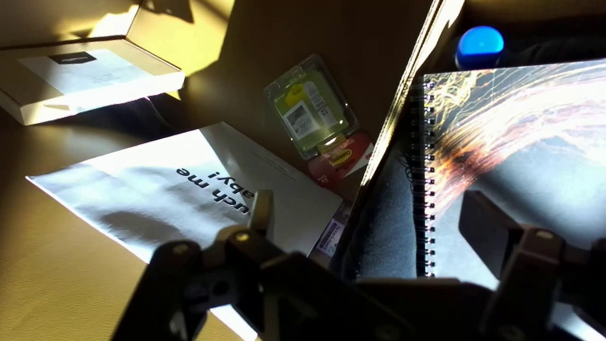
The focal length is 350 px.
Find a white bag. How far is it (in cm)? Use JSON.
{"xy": [155, 184], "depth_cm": 36.0}
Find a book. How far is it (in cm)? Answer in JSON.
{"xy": [516, 156], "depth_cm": 24.1}
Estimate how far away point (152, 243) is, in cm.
29.1
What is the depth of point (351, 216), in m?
0.270
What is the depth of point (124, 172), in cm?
35.5
